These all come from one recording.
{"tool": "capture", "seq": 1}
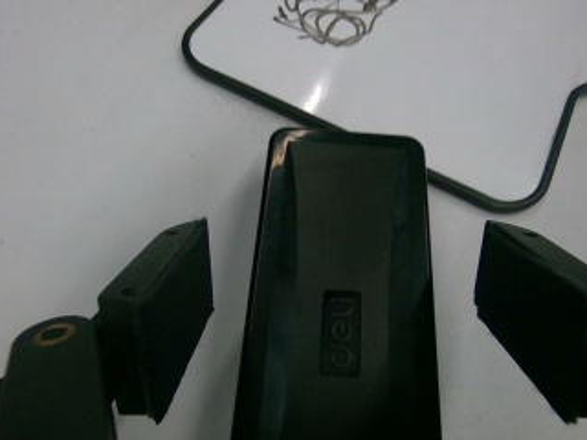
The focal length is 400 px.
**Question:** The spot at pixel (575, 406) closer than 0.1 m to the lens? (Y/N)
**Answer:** Y

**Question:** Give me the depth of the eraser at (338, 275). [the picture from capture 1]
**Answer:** Around 0.11 m

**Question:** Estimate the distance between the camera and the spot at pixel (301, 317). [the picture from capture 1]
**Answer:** Around 0.10 m

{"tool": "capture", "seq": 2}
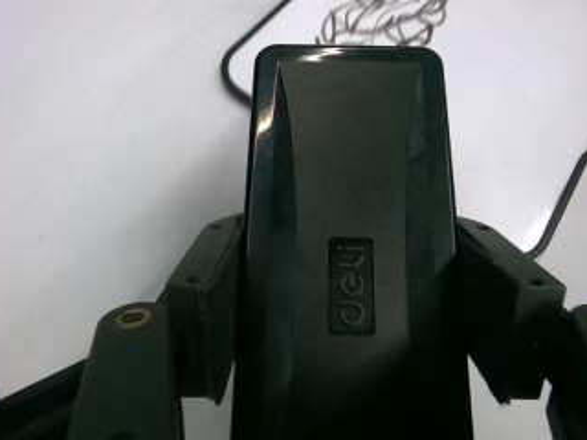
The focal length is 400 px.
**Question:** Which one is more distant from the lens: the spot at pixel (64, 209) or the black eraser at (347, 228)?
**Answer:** The spot at pixel (64, 209)

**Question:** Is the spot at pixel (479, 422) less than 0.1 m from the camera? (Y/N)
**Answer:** N

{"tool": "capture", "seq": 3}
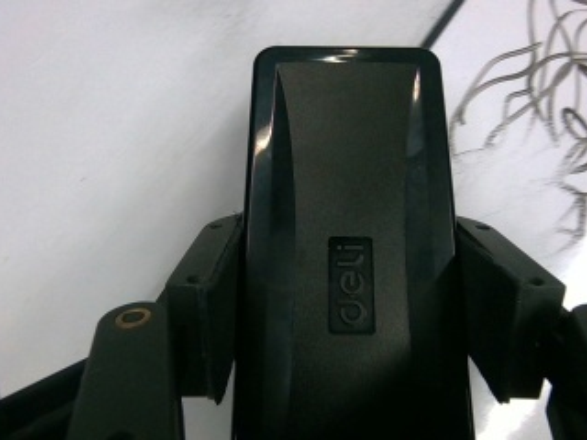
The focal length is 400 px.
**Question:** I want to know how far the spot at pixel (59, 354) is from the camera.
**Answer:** Around 0.13 m

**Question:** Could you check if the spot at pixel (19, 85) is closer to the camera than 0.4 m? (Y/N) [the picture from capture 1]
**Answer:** Y

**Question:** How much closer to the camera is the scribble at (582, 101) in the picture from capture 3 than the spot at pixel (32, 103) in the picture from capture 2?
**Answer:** 0.06 m

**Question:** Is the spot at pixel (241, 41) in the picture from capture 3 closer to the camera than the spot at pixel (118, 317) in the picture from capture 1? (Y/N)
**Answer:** N

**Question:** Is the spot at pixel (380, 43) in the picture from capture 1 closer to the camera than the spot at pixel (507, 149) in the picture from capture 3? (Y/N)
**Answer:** N

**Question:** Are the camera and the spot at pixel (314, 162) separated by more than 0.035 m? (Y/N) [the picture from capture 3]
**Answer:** Y

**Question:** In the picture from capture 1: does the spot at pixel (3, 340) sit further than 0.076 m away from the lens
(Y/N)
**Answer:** Y

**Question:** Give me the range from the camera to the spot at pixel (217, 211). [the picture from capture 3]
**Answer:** Around 0.14 m

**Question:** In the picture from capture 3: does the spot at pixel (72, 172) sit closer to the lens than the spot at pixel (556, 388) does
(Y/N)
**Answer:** N

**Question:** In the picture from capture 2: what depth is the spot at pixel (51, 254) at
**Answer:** Around 0.16 m

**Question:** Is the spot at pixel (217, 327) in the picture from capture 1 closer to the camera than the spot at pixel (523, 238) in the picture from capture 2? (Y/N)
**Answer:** Y

